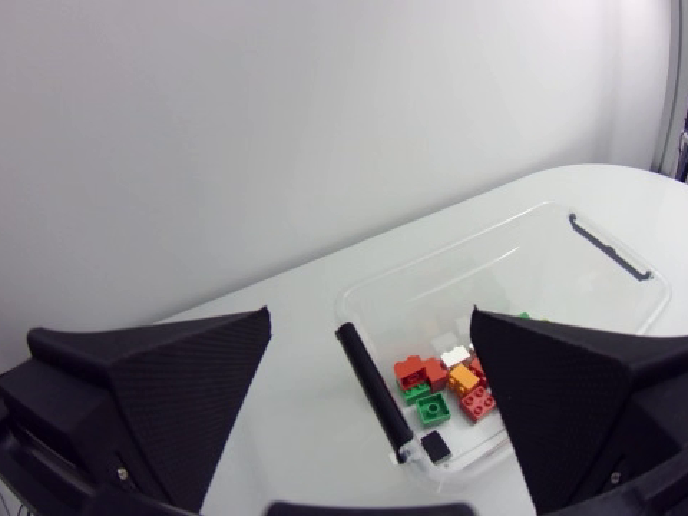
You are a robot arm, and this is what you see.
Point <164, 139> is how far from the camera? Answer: 15.6 in.
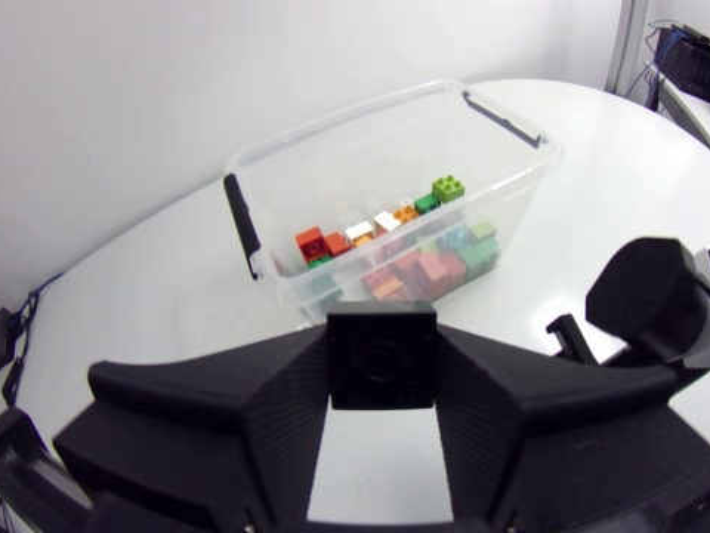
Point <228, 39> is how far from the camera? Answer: 16.9 in.
